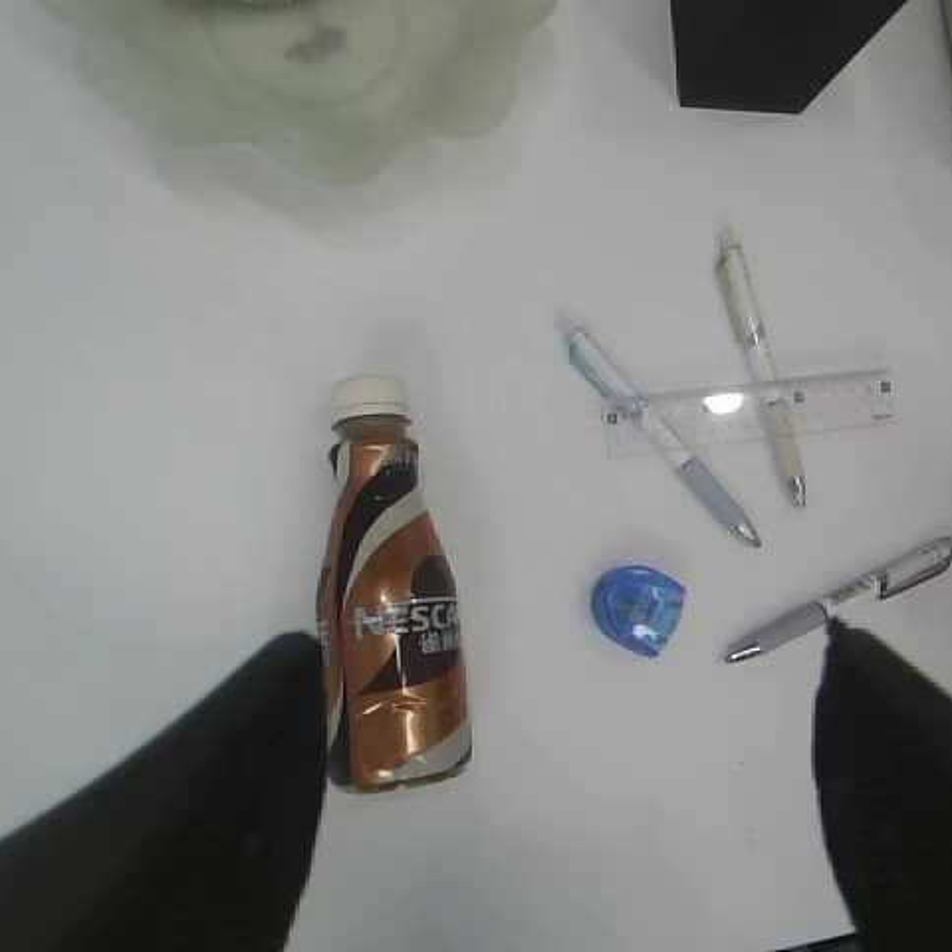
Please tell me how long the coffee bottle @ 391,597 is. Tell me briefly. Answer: 16.2 cm or so.
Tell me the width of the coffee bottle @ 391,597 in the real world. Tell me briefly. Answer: About 5.3 cm.
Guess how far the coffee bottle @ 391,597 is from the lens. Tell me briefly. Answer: About 37.7 cm.
